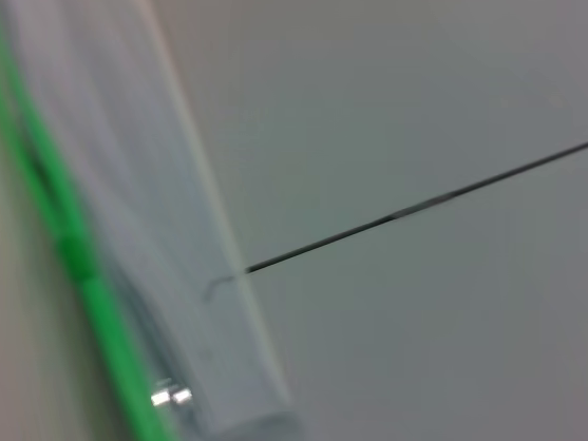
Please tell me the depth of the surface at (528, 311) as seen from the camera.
16.5 inches.
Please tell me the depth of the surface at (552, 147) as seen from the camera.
17.0 inches.
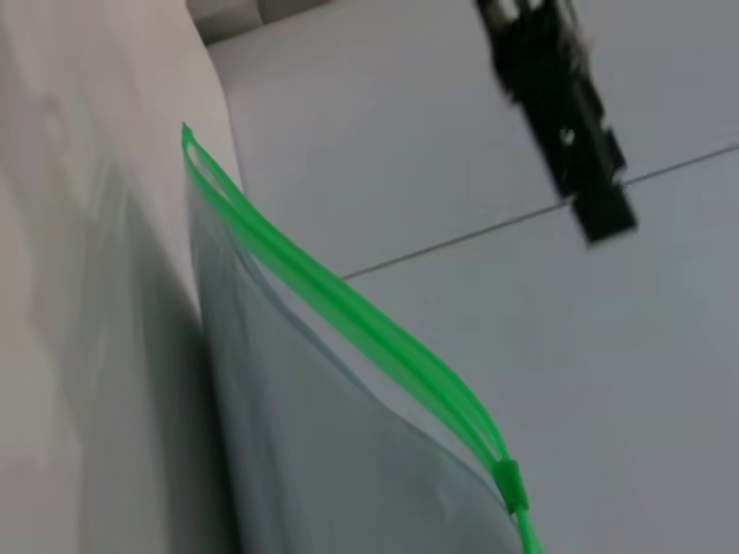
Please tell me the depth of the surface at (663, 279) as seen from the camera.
21.0 inches.
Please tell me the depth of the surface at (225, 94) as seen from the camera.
32.3 inches.
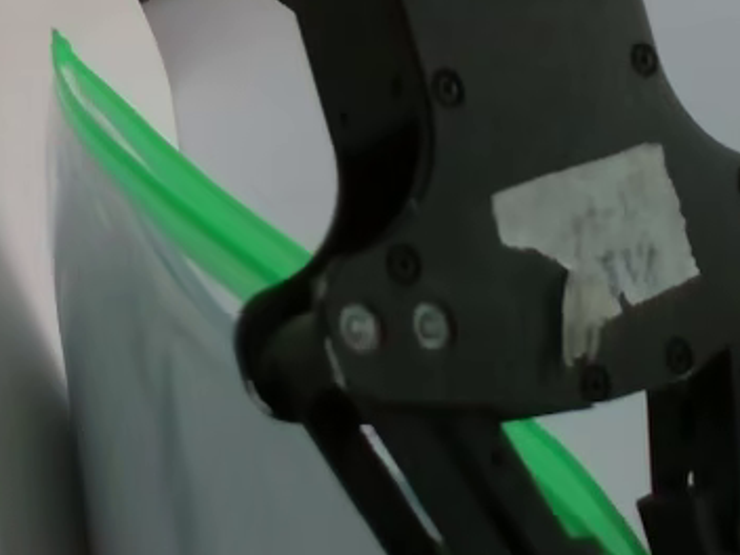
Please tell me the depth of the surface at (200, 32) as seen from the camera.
34.4 inches.
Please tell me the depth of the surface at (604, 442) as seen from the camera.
22.0 inches.
